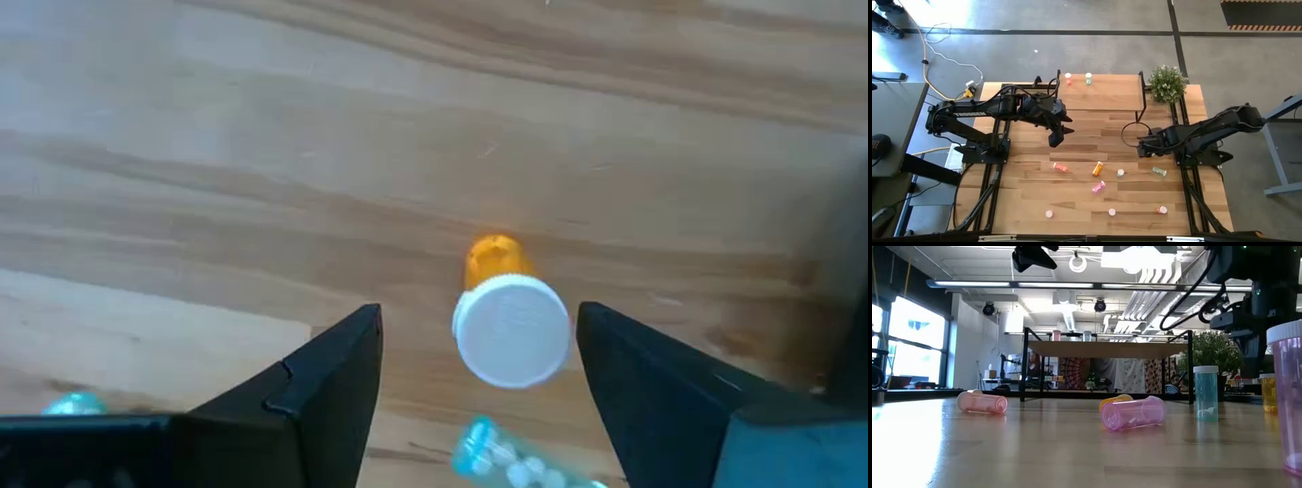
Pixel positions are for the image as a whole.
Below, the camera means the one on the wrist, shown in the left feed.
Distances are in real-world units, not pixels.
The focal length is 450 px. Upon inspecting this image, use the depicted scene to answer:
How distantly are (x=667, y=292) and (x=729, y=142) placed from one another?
0.187 ft

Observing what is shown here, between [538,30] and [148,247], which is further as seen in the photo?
[148,247]

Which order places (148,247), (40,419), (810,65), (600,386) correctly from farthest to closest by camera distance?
(148,247) > (810,65) > (600,386) > (40,419)

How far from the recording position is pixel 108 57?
0.157 metres

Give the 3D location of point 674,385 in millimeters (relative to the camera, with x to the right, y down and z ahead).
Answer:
(38, 22, 69)

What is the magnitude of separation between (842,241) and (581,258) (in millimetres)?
93

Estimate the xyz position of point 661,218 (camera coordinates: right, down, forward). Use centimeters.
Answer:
(8.2, -0.9, 15.8)

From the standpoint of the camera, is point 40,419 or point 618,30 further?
point 618,30

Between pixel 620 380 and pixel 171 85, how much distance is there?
0.553ft

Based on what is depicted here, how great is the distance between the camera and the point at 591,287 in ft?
0.541

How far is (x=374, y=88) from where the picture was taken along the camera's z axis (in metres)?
0.154

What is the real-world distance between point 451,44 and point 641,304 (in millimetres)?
116

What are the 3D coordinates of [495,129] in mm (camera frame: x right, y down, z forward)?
(21, -40, 154)

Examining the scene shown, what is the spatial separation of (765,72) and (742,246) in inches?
2.32

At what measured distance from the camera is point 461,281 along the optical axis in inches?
6.60

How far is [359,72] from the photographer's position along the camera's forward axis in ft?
0.502

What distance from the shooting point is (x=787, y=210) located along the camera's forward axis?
154 mm

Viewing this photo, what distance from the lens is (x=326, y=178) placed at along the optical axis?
16.2 cm

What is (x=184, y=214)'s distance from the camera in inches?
6.65

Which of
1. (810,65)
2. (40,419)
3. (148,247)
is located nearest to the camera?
(40,419)

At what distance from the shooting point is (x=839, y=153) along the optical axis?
14.8 centimetres

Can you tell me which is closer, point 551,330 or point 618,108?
point 551,330

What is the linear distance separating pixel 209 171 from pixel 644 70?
0.514 feet
